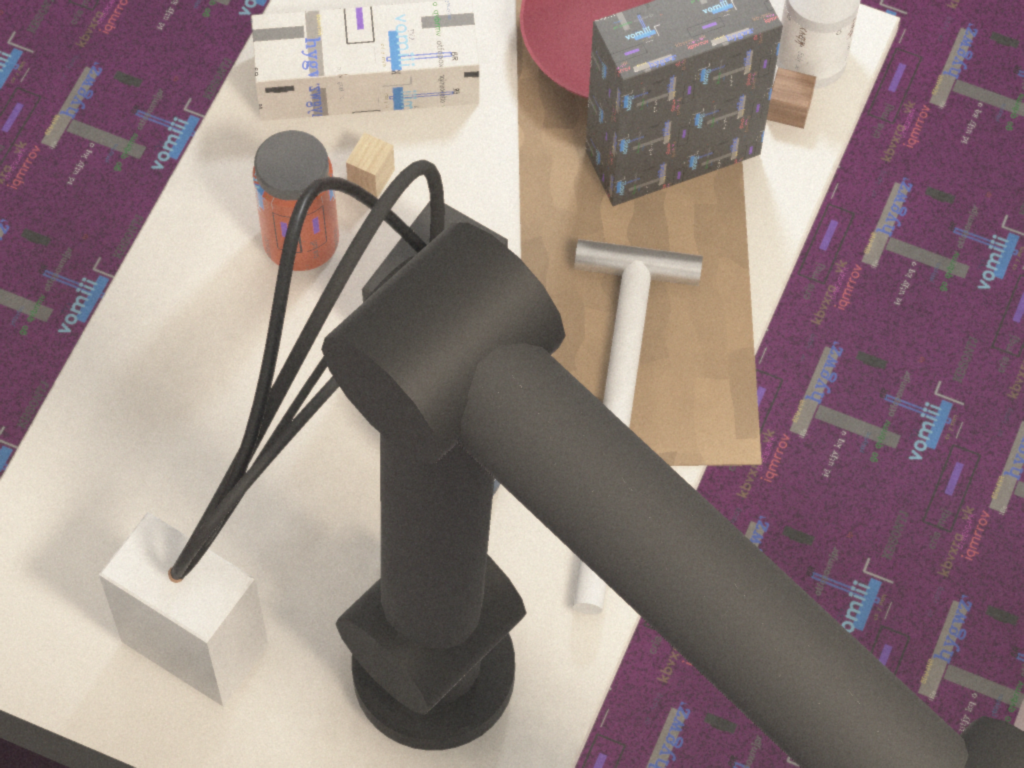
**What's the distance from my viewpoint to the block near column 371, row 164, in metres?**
2.39 metres.

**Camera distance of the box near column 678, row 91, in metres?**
2.29 metres.

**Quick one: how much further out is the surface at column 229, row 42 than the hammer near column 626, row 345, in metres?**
1.11 metres.

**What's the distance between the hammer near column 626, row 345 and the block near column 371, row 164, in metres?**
0.28 metres.

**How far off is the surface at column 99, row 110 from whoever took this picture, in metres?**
3.39 metres.

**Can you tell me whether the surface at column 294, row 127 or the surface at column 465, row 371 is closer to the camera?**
The surface at column 465, row 371.

